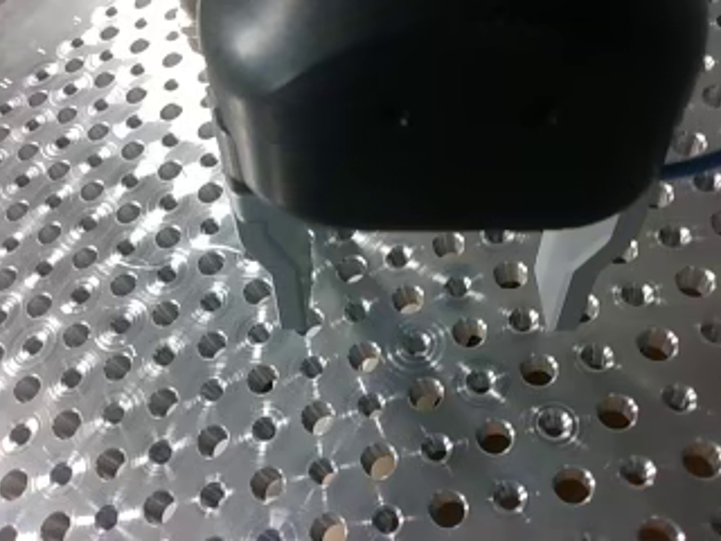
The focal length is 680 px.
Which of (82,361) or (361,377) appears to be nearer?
(361,377)

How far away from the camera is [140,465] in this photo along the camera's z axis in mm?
179

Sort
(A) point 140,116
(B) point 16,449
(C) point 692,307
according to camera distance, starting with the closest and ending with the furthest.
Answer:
(C) point 692,307 → (B) point 16,449 → (A) point 140,116

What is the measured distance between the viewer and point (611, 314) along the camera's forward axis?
170mm

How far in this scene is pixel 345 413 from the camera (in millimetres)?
173

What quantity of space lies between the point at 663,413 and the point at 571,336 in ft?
0.090

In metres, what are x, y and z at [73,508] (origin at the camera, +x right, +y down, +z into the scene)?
(-0.074, 0.061, 0.177)

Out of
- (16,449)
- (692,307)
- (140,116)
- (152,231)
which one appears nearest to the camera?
(692,307)

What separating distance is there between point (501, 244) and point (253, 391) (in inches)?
3.08

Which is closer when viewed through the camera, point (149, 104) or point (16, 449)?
point (16, 449)

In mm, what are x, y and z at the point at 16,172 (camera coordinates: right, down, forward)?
(-124, -35, 253)

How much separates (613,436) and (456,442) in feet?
0.118

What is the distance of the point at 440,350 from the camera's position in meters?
0.176

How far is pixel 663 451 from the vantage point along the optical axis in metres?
0.150

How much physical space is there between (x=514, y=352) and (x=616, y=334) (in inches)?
0.98

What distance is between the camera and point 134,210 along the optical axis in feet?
0.751

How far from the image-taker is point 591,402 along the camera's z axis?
159mm

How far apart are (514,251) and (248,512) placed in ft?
0.316

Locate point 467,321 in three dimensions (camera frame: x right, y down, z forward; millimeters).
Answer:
(28, 13, 178)

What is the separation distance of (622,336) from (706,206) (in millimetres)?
44

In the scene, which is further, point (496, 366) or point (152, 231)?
point (152, 231)

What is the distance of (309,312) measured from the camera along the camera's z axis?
0.192 m

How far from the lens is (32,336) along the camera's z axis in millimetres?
211
